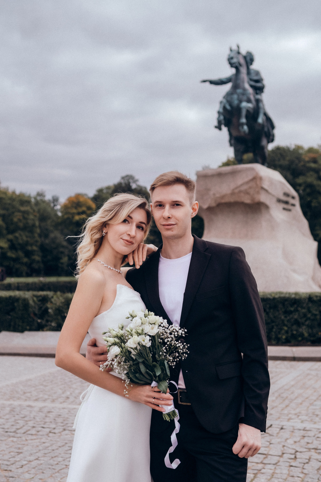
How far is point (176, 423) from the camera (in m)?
2.215
